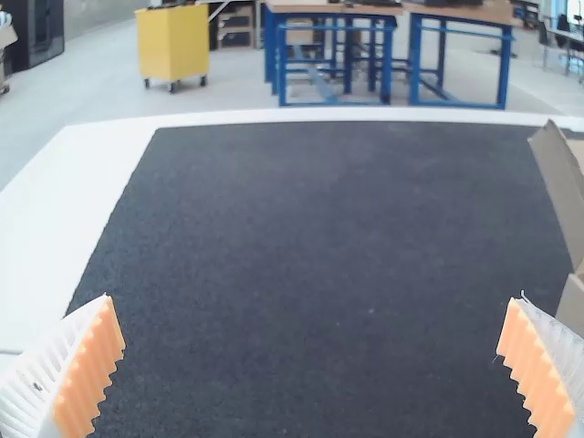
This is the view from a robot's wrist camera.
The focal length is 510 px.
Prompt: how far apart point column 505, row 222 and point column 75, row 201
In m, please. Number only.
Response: 0.585

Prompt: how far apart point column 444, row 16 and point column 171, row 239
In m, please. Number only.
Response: 2.910

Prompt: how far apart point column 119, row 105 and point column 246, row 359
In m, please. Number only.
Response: 4.144

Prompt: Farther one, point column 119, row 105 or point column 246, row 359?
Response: point column 119, row 105

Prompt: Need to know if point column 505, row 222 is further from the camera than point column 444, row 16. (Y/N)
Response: N

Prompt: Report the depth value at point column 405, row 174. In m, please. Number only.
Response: 0.737

